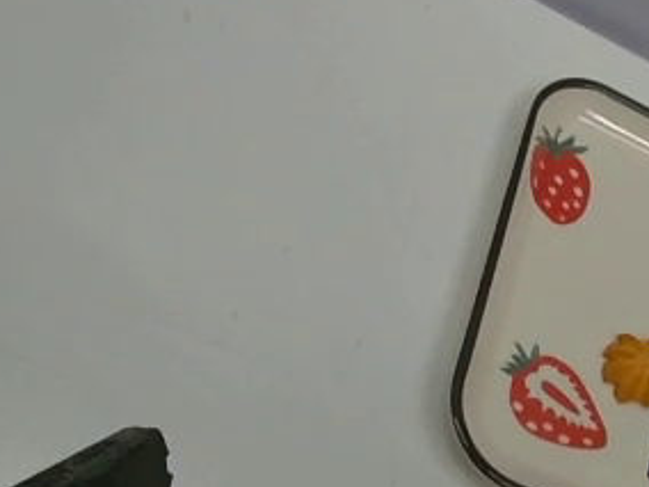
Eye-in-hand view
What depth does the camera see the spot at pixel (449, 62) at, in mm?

534 millimeters.

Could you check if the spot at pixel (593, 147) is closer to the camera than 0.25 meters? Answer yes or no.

No.

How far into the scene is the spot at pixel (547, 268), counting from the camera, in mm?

483 millimeters.

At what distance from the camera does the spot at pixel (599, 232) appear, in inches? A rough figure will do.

20 inches.

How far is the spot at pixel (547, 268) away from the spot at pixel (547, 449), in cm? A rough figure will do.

10 centimeters.

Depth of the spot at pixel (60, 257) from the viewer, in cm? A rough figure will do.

43 centimeters.

